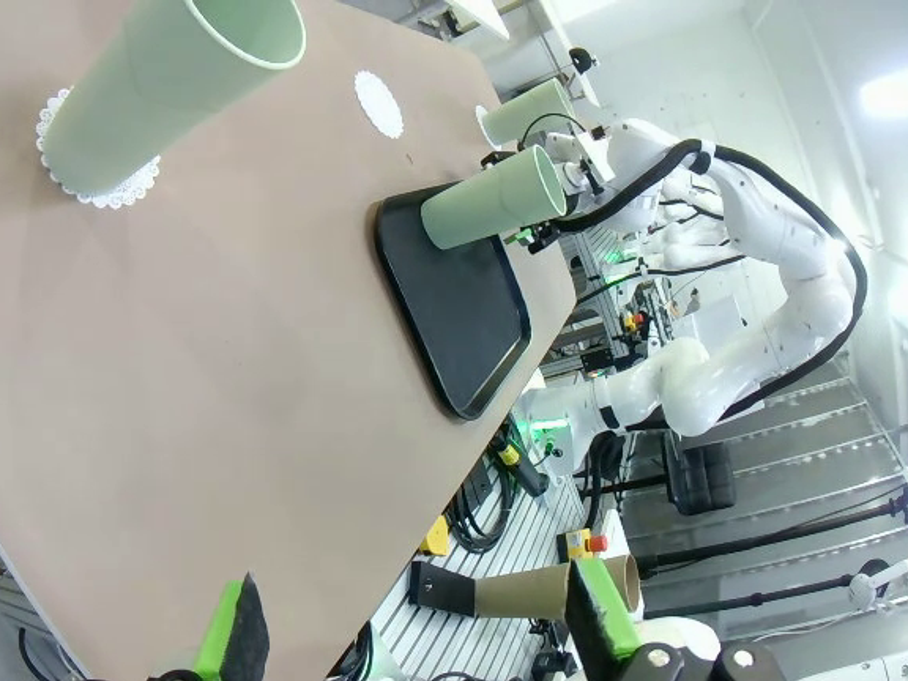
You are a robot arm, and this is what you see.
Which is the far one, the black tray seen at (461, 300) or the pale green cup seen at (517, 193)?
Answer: The black tray
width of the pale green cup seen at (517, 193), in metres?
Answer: Around 0.069 m
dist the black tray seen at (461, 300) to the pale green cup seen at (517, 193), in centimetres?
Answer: Around 16.8 cm
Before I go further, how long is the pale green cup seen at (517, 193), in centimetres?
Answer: Around 16.8 cm
